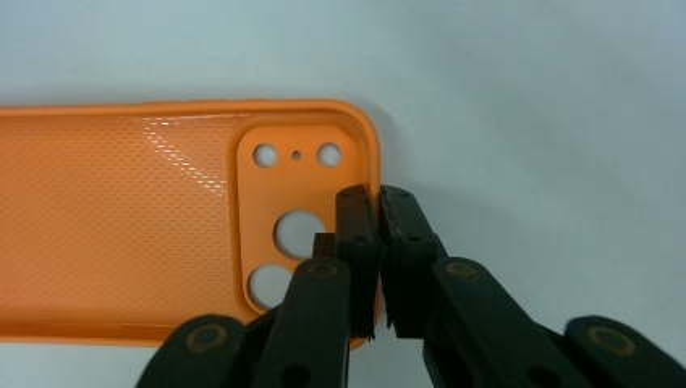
[INFO] depth at the surface at (466, 50) (cm): 11
[INFO] Euclidean the surface at (279, 86)–the orange case at (122, 219) (cm): 7
[INFO] depth at the surface at (99, 249) (cm): 12
[INFO] range to the orange case at (122, 219) (cm): 12
[INFO] real distance the surface at (505, 215) to the surface at (99, 249) (cm): 13
[INFO] the surface at (67, 333) camera depth (cm): 12
[INFO] line length the surface at (442, 277) to the surface at (105, 133) (cm): 10
[INFO] the surface at (105, 133) z-depth (cm): 10
